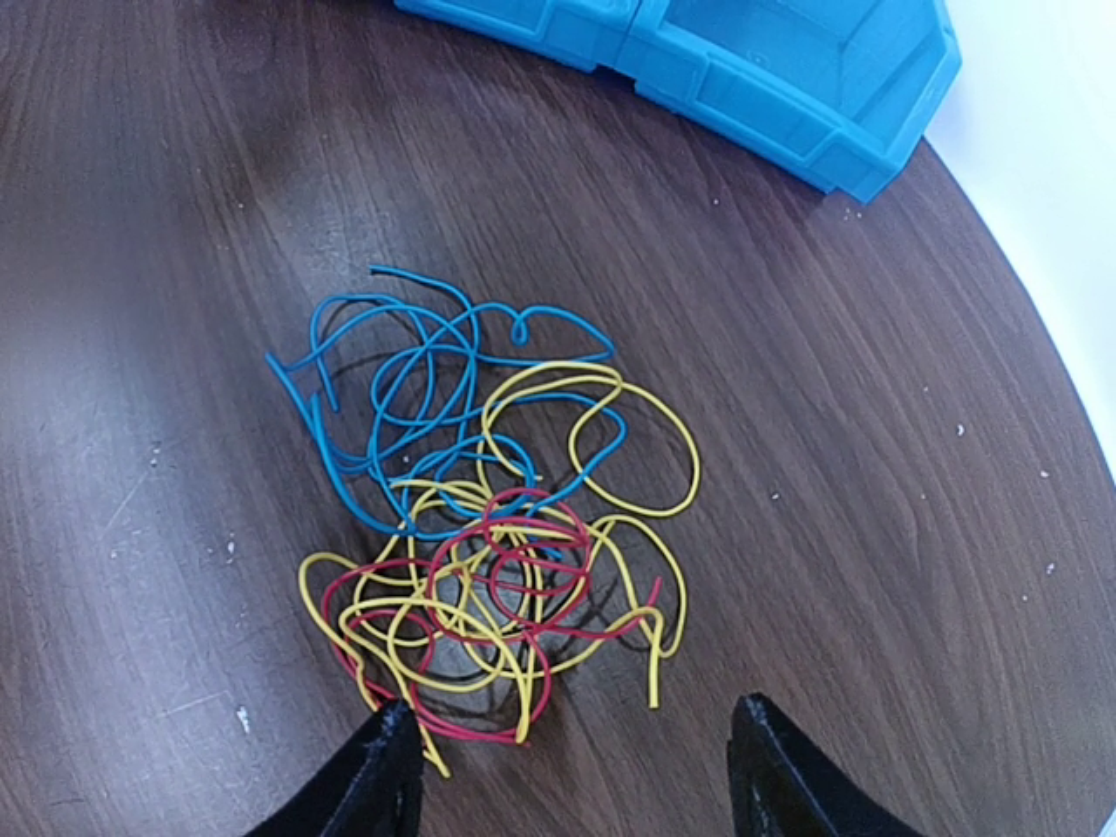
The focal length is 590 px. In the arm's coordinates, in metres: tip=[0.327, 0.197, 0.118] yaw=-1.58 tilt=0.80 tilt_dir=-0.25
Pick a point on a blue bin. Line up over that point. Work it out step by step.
Blue bin: at (579, 34)
Where the gripper would land: (502, 680)
Error right in the image ≈ 0.021 m
Error up in the image ≈ 0.283 m
Image right, in the arm's axes = (cos(yaw), sin(yaw)) = (cos(-1.58), sin(-1.58)) = (-0.009, -1.000)
Image up, in the arm's axes = (-sin(yaw), cos(yaw)) = (1.000, -0.009)
Move = error right · image right + error up · image up = 0.021 · (-0.009, -1.000) + 0.283 · (1.000, -0.009) = (0.283, -0.024) m
Target = tip + move = (0.327, 0.197) + (0.283, -0.024) = (0.610, 0.173) m
Length of the move = √(0.283² + (-0.024)²) = 0.284 m
Lined up already (within 0.02 m)? 0.284 ≥ 0.02, so no
